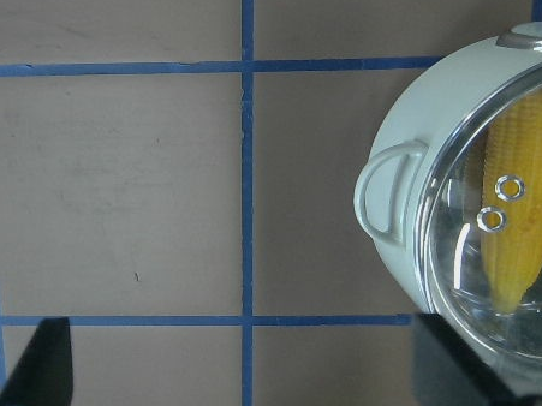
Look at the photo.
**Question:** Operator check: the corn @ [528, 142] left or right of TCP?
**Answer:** right

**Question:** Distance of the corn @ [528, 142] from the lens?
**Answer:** around 0.387 m

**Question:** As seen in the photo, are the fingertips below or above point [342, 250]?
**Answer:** below

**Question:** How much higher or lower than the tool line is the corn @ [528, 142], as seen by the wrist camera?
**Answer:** 0.024 m up

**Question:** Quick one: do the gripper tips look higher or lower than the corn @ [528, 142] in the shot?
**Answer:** lower

